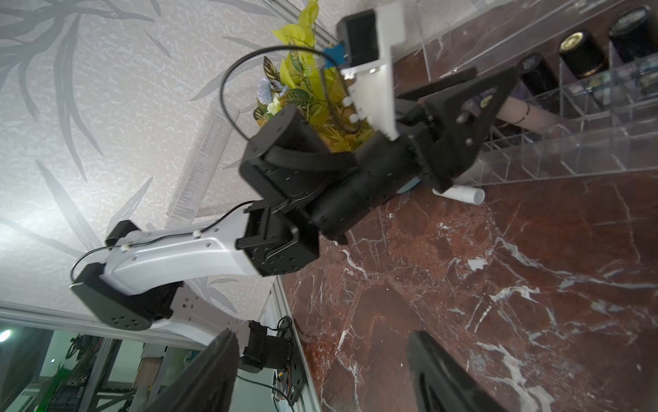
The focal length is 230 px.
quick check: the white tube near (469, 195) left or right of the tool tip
Right
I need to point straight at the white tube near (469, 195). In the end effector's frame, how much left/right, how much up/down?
18.1 cm to the right / 2.7 cm down
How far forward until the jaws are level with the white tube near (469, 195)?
20.1 cm
